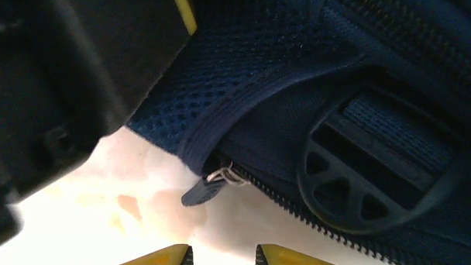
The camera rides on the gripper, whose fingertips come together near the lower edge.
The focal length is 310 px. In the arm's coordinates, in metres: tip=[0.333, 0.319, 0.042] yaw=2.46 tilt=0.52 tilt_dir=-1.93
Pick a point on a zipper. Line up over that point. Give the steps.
Zipper: at (300, 203)
Going straight down, the gripper lands at: (238, 233)
Error right in the image ≈ 0.023 m
Error up in the image ≈ 0.018 m
Image right, in the arm's axes = (cos(yaw), sin(yaw)) = (cos(2.46), sin(2.46)) = (-0.777, 0.630)
Image up, in the arm's axes = (-sin(yaw), cos(yaw)) = (-0.630, -0.777)
Move = error right * image right + error up * image up = 0.023 * (-0.777, 0.630) + 0.018 * (-0.630, -0.777) = (-0.029, 0.001) m
Target = tip + move = (0.333, 0.319) + (-0.029, 0.001) = (0.304, 0.320) m
Length of the move = sqrt((-0.029)^2 + 0.001^2) = 0.029 m
Lined up before moving (within 0.02 m)? 0.029 >= 0.02, so no
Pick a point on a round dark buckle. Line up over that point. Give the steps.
Round dark buckle: at (362, 180)
Going straight down, the gripper lands at: (238, 233)
Error right in the image ≈ 0.036 m
Error up in the image ≈ 0.025 m
Image right, in the arm's axes = (cos(yaw), sin(yaw)) = (cos(2.46), sin(2.46)) = (-0.777, 0.630)
Image up, in the arm's axes = (-sin(yaw), cos(yaw)) = (-0.630, -0.777)
Move = error right * image right + error up * image up = 0.036 * (-0.777, 0.630) + 0.025 * (-0.630, -0.777) = (-0.044, 0.003) m
Target = tip + move = (0.333, 0.319) + (-0.044, 0.003) = (0.289, 0.322) m
Length of the move = sqrt((-0.044)^2 + 0.003^2) = 0.044 m
Lined up before moving (within 0.02 m)? 0.044 >= 0.02, so no
